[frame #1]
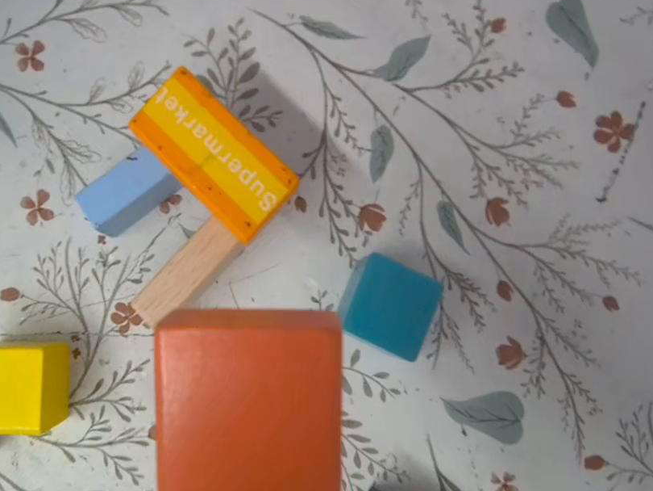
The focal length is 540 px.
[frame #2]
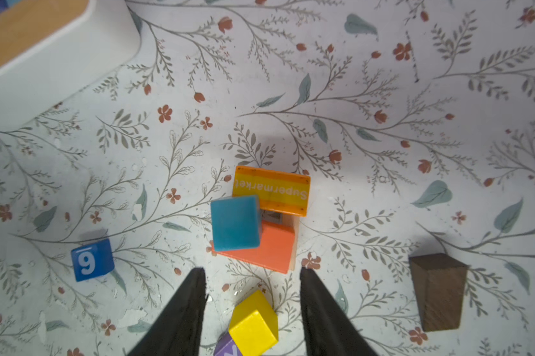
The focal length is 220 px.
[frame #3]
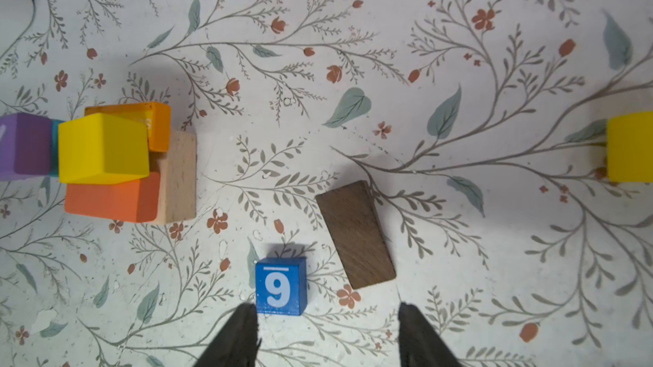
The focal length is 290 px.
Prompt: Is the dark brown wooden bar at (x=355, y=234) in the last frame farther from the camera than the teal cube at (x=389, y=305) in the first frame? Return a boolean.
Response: False

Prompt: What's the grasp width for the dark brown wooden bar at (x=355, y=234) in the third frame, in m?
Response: 0.030 metres

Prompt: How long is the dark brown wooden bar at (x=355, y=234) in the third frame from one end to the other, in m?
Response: 0.064 metres

